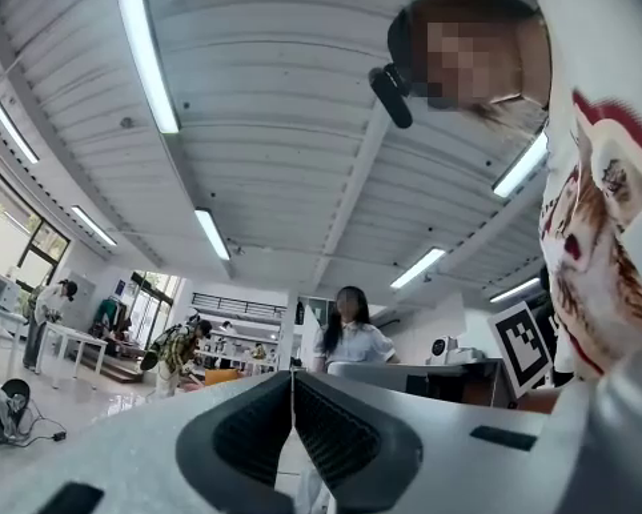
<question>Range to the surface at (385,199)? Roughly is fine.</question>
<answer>~2.4m.</answer>
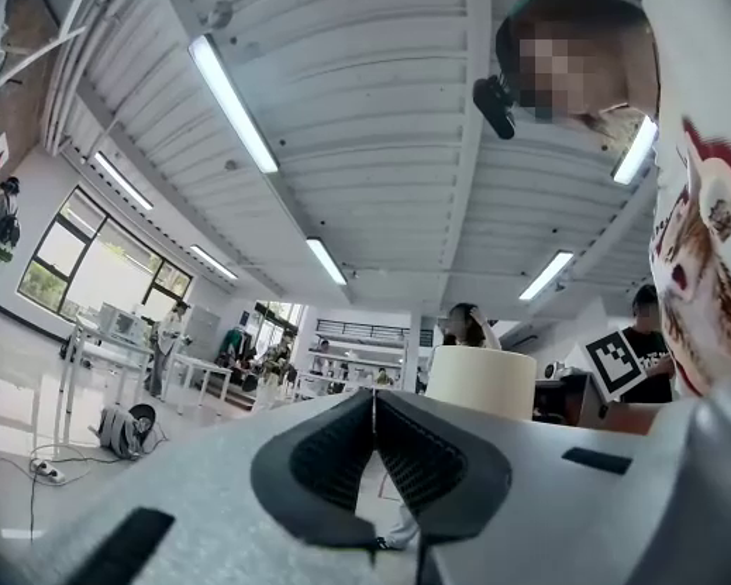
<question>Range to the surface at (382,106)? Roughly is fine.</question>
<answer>~1.4m.</answer>
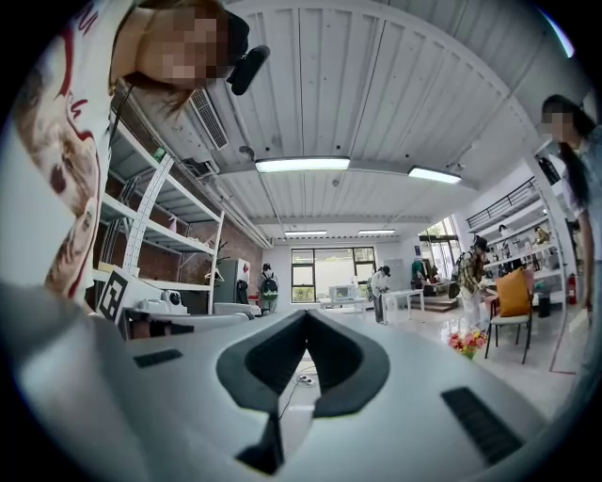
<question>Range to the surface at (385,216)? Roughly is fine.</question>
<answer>~3.9m.</answer>
